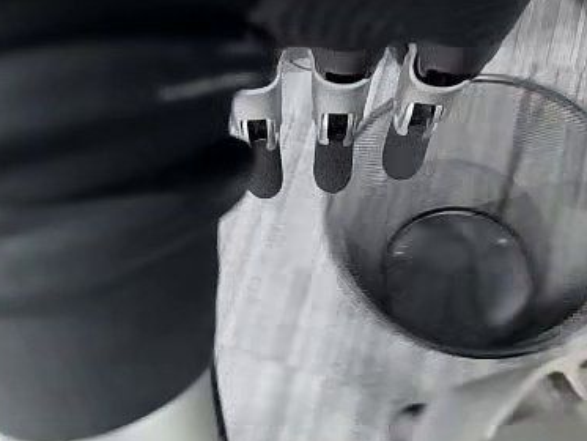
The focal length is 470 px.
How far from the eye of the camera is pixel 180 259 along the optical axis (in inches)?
2.43

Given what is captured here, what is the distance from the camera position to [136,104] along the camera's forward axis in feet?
0.172

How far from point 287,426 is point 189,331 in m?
0.568

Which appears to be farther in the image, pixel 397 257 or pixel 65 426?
pixel 397 257

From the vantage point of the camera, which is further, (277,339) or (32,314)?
(277,339)

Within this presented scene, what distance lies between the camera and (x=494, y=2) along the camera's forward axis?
0.243 feet

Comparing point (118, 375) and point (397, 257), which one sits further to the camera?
point (397, 257)

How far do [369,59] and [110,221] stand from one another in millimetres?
75

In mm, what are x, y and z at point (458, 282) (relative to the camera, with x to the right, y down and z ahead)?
(194, 73, 563)

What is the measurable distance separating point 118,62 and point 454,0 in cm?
5.0

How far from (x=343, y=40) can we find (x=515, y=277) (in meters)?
0.537

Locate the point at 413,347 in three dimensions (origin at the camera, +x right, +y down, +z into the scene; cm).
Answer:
(14.2, 15.2, 57.4)

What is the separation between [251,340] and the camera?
627 mm

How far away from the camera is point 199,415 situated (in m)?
0.065

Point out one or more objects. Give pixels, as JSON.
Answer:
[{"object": "small round black bin", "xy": [586, 200]}]

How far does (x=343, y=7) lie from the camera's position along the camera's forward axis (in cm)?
7.0

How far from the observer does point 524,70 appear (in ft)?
2.095

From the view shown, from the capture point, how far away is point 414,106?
131 millimetres
